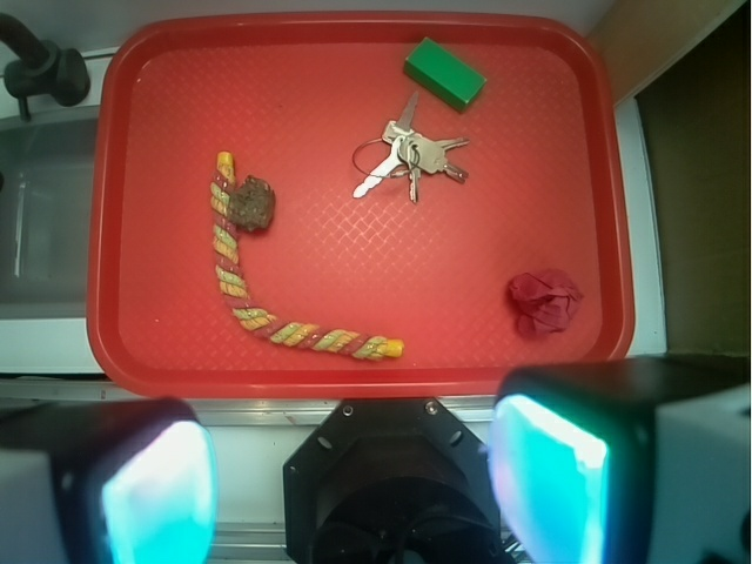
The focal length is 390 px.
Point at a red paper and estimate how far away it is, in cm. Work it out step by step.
Location: (543, 304)
Opposite edges: (539, 271), (553, 332)
Apparent size = sqrt((553 - 539)^2 + (332 - 271)^2) = 63 px
Actual size ≈ 4.2 cm
Depth = focal length * actual size / apparent size = 390 * 4.2 / 63 = 26.0 cm
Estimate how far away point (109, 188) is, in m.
0.286
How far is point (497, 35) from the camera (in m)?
0.303
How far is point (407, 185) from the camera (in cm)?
30.1
